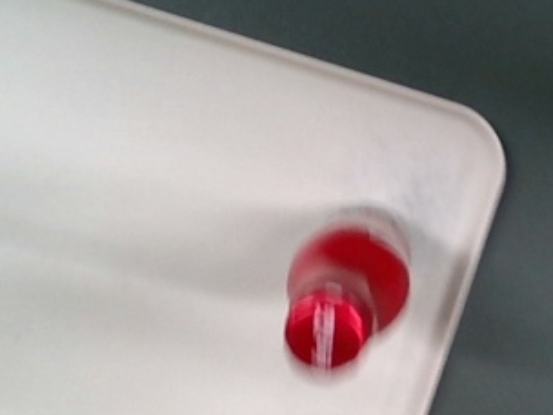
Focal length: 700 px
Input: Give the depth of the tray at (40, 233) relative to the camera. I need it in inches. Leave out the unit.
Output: 17.0
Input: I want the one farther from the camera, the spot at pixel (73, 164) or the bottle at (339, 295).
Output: spot at pixel (73, 164)
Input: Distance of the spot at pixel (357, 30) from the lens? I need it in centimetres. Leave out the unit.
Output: 39.1
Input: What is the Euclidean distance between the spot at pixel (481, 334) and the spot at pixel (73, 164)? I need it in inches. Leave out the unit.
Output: 10.0
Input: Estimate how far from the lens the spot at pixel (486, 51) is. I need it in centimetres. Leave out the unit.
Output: 38.1
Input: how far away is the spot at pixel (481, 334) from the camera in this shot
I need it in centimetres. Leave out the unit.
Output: 39.5
